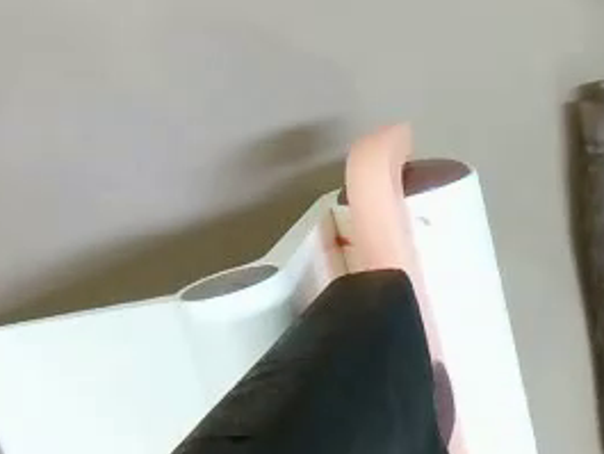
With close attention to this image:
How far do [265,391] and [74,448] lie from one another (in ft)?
0.354

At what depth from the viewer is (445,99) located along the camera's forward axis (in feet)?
0.966

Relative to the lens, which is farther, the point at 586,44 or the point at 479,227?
the point at 586,44

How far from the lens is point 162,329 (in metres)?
0.199

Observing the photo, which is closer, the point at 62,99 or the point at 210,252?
the point at 62,99

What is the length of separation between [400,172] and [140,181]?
0.081 metres

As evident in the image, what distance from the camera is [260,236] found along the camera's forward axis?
26.7 cm

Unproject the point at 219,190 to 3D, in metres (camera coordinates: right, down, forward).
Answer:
(-0.026, -0.012, 0.261)

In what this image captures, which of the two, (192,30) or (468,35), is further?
(468,35)

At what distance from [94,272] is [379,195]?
0.091 meters

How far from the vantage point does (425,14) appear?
0.949 feet

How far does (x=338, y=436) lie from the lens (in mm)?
135

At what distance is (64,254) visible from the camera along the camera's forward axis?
0.242 metres

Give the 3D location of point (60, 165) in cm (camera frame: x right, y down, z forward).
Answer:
(-7.2, -1.9, 24.0)

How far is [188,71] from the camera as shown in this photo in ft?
0.836

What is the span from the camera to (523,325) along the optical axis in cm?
31.4

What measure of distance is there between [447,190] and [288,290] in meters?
0.071
